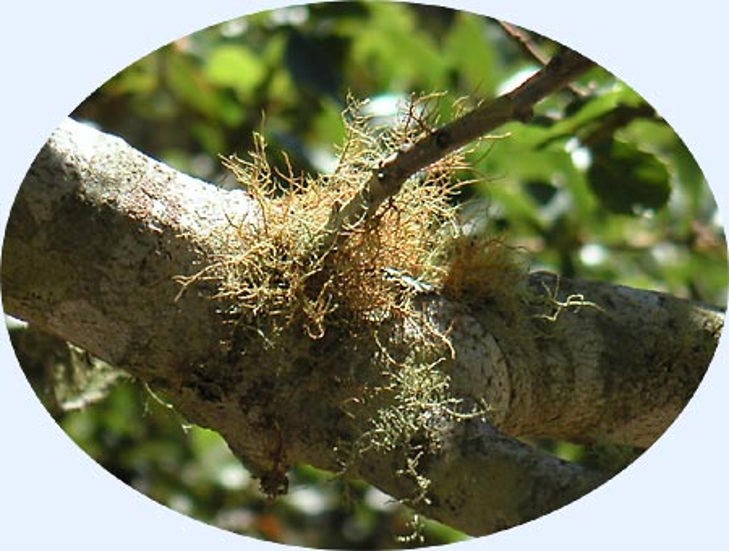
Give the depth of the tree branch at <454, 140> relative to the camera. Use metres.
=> 0.735
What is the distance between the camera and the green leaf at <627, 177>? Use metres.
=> 0.919
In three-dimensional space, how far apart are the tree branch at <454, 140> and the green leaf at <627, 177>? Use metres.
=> 0.204
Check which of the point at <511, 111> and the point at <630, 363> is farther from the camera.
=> point at <630, 363>
